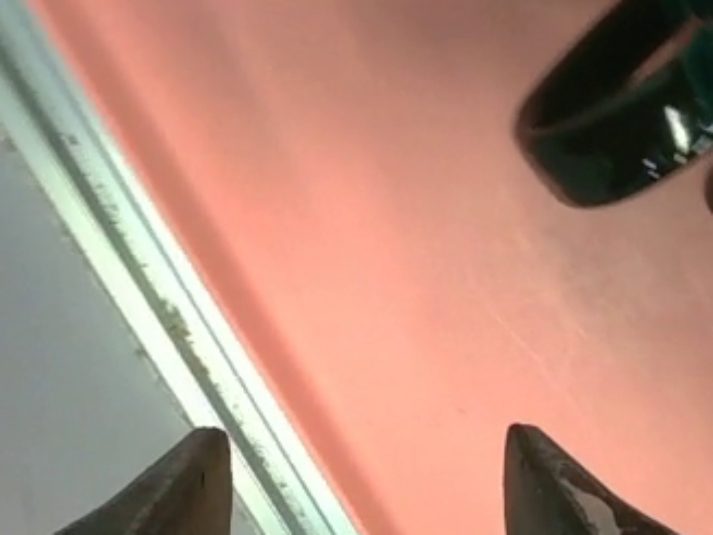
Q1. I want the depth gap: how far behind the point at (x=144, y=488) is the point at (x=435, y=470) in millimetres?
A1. Around 137 millimetres

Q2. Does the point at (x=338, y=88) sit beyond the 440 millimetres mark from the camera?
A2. No

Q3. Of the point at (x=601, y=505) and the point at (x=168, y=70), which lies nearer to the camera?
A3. The point at (x=601, y=505)

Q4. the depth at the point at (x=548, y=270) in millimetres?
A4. Around 225 millimetres

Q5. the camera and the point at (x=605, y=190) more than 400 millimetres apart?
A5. No

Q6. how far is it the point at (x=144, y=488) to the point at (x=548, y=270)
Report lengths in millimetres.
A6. Around 134 millimetres

